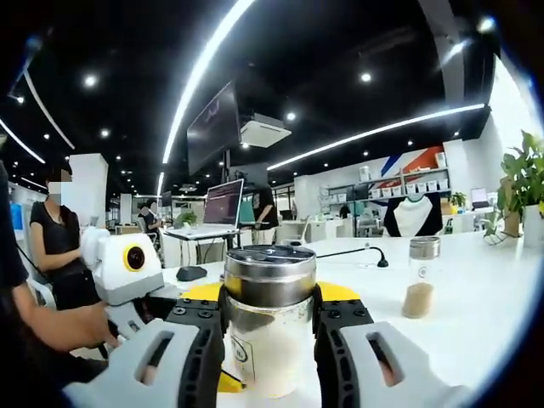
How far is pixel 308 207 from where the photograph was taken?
5652mm

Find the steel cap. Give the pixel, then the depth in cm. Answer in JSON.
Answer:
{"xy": [269, 274], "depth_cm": 8.2}

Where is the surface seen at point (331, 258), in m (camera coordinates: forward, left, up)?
(0.641, -0.234, -0.212)

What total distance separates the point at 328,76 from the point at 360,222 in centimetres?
331.6

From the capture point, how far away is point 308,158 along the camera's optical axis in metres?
5.34

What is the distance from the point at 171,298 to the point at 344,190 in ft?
18.59

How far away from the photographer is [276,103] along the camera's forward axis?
295.7 cm

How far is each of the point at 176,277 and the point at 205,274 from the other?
90 mm

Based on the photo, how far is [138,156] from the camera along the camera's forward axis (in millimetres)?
4082

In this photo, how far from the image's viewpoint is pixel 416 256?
0.18 meters

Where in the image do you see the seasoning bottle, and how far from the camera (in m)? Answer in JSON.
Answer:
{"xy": [269, 327], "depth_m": 0.080}

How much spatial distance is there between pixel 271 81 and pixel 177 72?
147.2 centimetres

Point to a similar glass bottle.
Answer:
(418, 277)

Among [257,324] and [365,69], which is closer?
[257,324]

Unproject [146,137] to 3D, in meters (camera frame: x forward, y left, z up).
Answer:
(3.295, 2.920, 1.570)

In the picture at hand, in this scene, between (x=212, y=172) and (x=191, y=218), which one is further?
(x=212, y=172)

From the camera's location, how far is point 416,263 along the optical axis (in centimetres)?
18.4

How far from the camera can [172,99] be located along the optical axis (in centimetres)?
234.5

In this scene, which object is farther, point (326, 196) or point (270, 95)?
point (326, 196)

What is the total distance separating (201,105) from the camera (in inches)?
109.45
